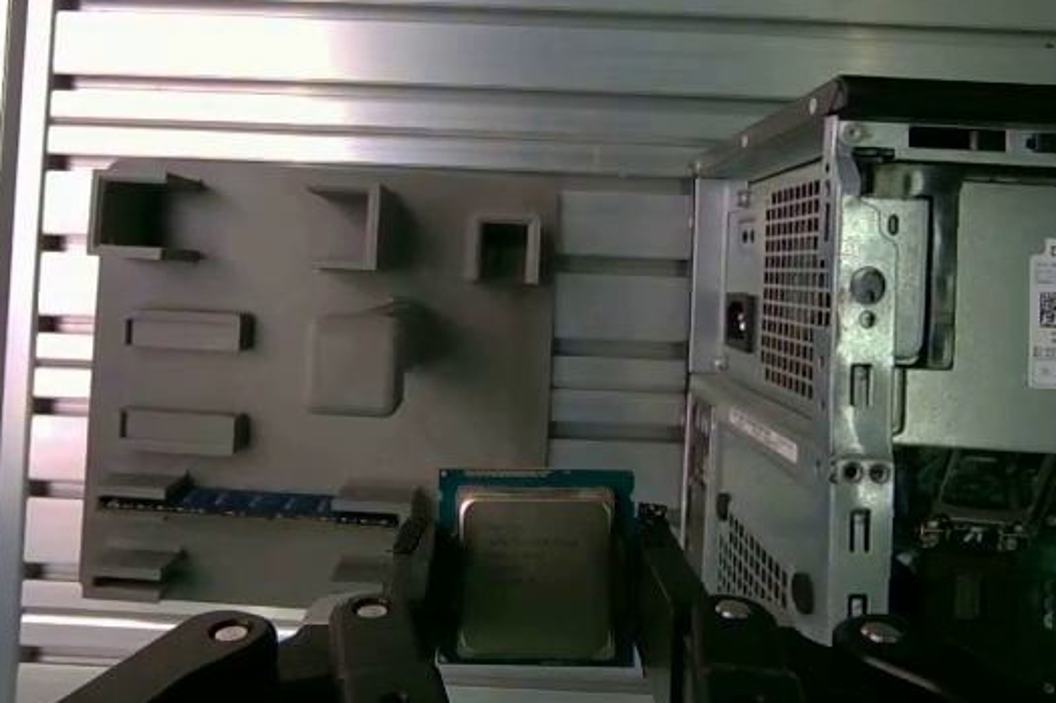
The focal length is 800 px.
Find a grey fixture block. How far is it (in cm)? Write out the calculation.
Pixel: (152, 329)
Opposite edges: (128, 329), (252, 333)
Size in pixels = sqrt((252 - 128)^2 + (333 - 329)^2) = 124 px
Real size ≈ 5.8 cm
Distance = focal length * real size / size in pixels = 800 * 5.8 / 124 = 37.4 cm
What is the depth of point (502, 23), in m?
0.391
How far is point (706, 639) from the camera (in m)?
0.102
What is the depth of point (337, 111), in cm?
39.0
